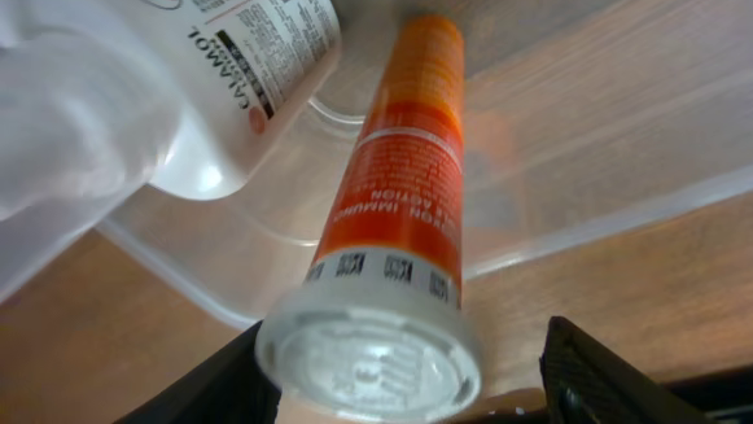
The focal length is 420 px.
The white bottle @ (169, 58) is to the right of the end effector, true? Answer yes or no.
no
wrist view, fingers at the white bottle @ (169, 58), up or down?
up
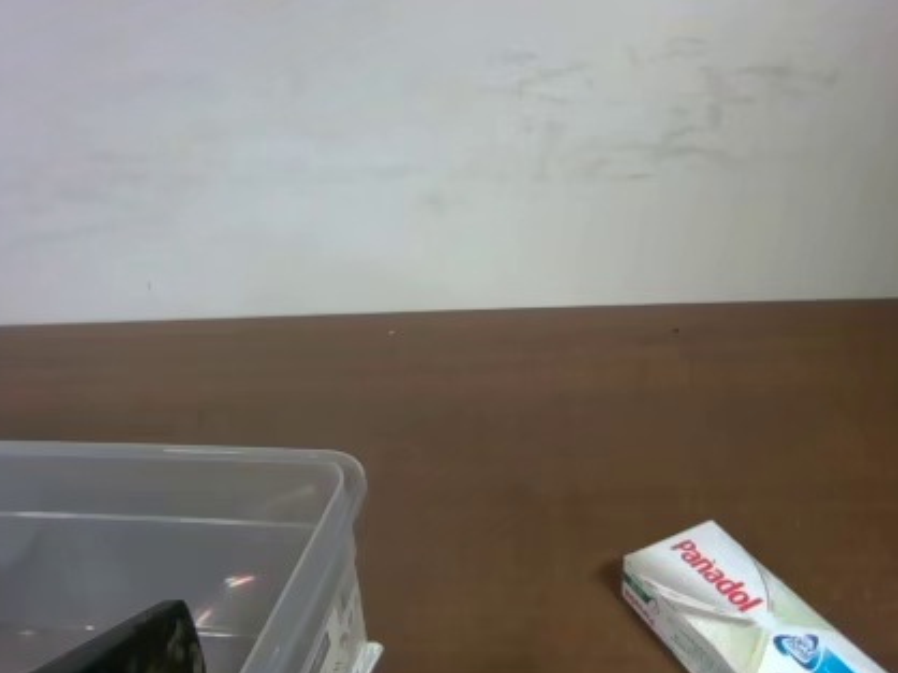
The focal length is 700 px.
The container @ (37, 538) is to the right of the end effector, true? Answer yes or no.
no
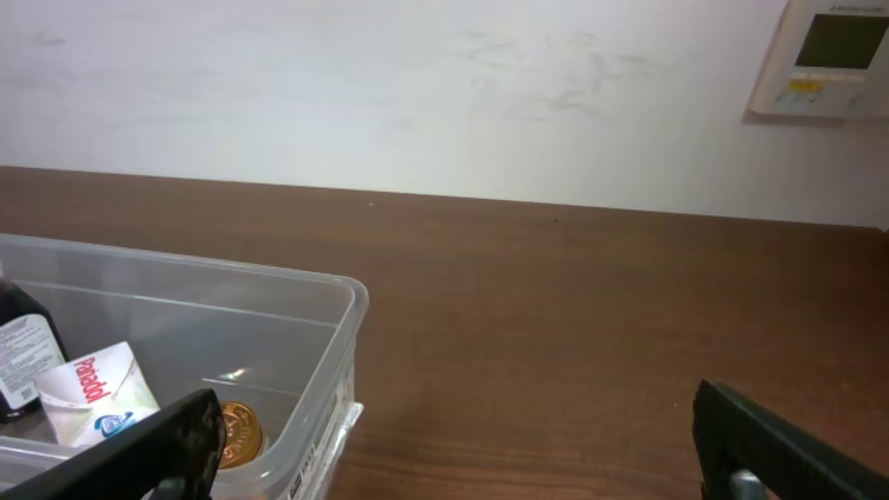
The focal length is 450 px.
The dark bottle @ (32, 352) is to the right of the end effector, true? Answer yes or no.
no
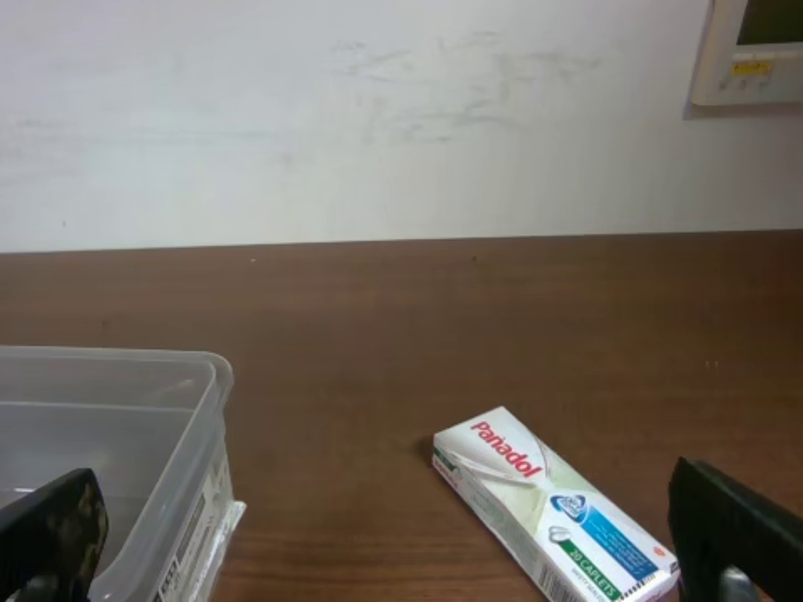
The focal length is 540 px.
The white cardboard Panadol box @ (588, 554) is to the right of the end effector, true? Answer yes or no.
yes
